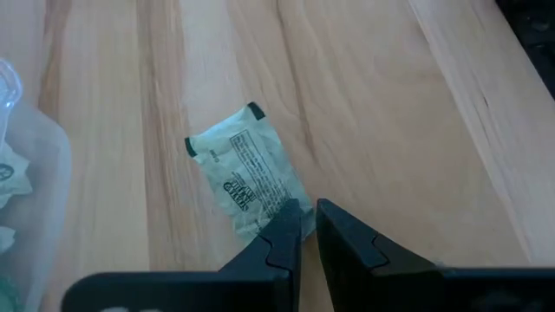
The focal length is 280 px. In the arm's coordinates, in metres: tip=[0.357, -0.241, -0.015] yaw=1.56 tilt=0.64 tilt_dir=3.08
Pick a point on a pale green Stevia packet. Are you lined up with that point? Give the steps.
Pale green Stevia packet: at (245, 170)
Going straight down, the gripper lands at: (305, 208)
Offset right in the picture ≈ -0.023 m
Offset up in the picture ≈ 0.013 m
Picture right, in the arm's axes = (cos(yaw), sin(yaw)) = (cos(1.56), sin(1.56)) = (0.011, 1.000)
Picture up, in the arm's axes = (-sin(yaw), cos(yaw)) = (-1.000, 0.011)
Move = offset right × picture right + offset up × picture up = -0.023 × (0.011, 1.000) + 0.013 × (-1.000, 0.011) = (-0.013, -0.023) m
Target = tip + move = (0.357, -0.241) + (-0.013, -0.023) = (0.344, -0.264) m
Distance to move = √((-0.013)² + (-0.023)²) = 0.026 m
Lined up (within 0.02 m)? 0.026 ≥ 0.02, so no
